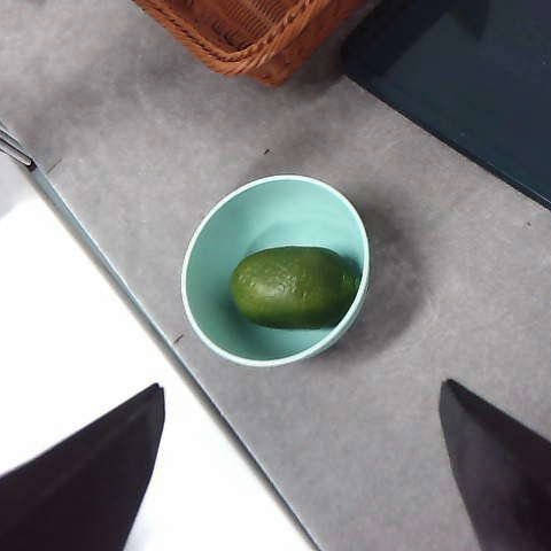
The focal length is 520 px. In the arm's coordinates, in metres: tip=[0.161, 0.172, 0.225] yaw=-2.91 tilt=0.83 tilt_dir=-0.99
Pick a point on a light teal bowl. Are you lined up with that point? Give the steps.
Light teal bowl: at (278, 211)
Going straight down, the gripper lands at: (424, 455)
Offset right in the picture ≈ -0.079 m
Offset up in the picture ≈ 0.156 m
Picture right, in the arm's axes = (cos(yaw), sin(yaw)) = (cos(-2.91), sin(-2.91)) = (-0.973, -0.230)
Picture up, in the arm's axes = (-sin(yaw), cos(yaw)) = (0.230, -0.973)
Move = offset right · picture right + offset up · picture up = -0.079 · (-0.973, -0.230) + 0.156 · (0.230, -0.973) = (0.113, -0.134) m
Target = tip + move = (0.161, 0.172) + (0.113, -0.134) = (0.274, 0.038) m
Distance to move = √(0.113² + (-0.134)²) = 0.175 m
Lined up (within 0.02 m)? 0.175 ≥ 0.02, so no
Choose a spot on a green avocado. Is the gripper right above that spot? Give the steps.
Green avocado: at (286, 287)
Going straight down, the gripper lands at: (424, 455)
Offset right in the picture ≈ -0.065 m
Offset up in the picture ≈ 0.091 m
Picture right, in the arm's axes = (cos(yaw), sin(yaw)) = (cos(-2.91), sin(-2.91)) = (-0.973, -0.230)
Picture up, in the arm's axes = (-sin(yaw), cos(yaw)) = (0.230, -0.973)
Move = offset right · picture right + offset up · picture up = -0.065 · (-0.973, -0.230) + 0.091 · (0.230, -0.973) = (0.084, -0.074) m
Target = tip + move = (0.161, 0.172) + (0.084, -0.074) = (0.245, 0.098) m
Distance to move = √(0.084² + (-0.074)²) = 0.112 m
Lined up (within 0.02 m)? 0.112 ≥ 0.02, so no
